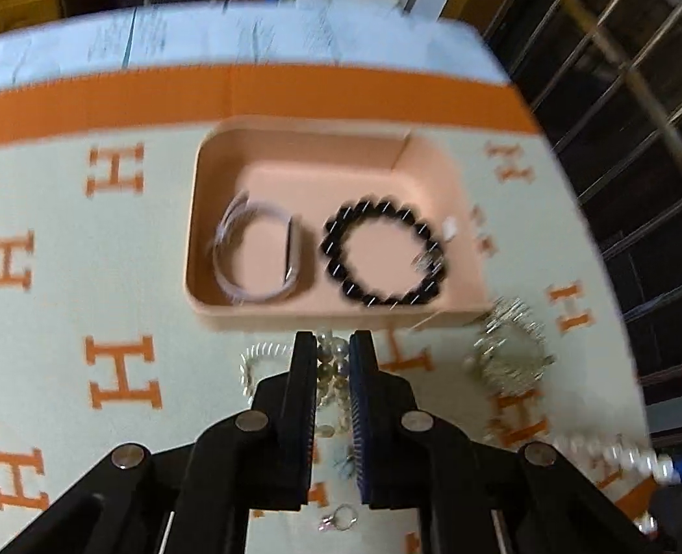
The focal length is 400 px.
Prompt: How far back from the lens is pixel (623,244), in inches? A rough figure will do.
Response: Roughly 22 in.

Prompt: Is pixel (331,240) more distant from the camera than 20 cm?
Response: yep

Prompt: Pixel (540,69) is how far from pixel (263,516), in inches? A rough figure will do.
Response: Around 34 in.

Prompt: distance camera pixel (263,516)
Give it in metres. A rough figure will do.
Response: Its depth is about 0.20 m.

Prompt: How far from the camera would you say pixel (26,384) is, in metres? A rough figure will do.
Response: Looks like 0.19 m.

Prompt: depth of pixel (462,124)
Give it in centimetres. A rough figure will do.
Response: 36 cm.

